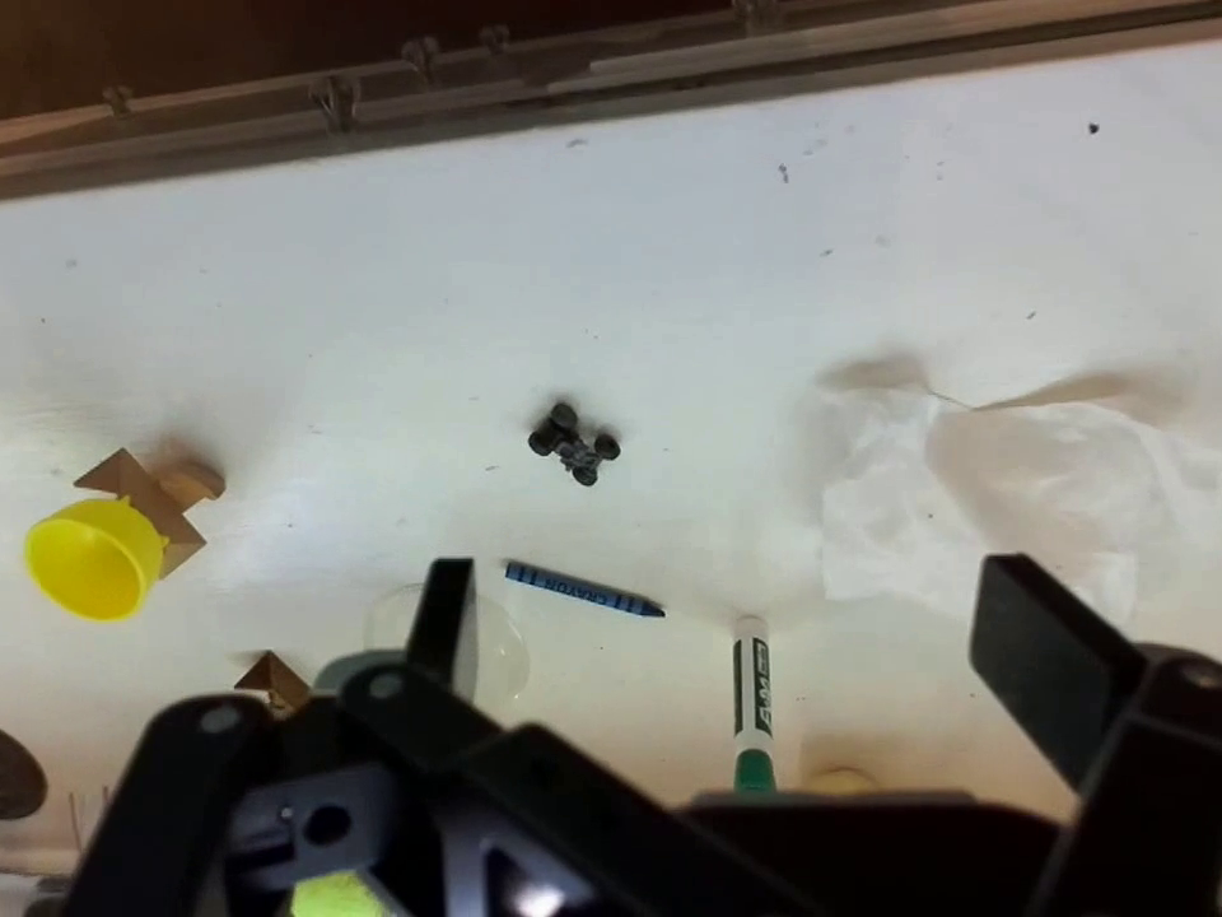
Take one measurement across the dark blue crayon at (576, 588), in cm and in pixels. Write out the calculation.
True size ≈ 8.6 cm
Endpoints: (505, 568), (663, 613)
Size in pixels = sqrt((663 - 505)^2 + (613 - 568)^2) = 164 px
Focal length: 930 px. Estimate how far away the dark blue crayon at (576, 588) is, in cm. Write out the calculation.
Depth = focal length * true size / size in pixels = 930 * 8.6 / 164 = 48.8 cm
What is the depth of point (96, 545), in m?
0.441
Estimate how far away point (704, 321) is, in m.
0.409
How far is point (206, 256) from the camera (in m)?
0.432
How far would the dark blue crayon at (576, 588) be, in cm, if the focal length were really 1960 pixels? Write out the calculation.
Depth = focal length * true size / size in pixels = 1960 * 8.6 / 164 = 102.8 cm
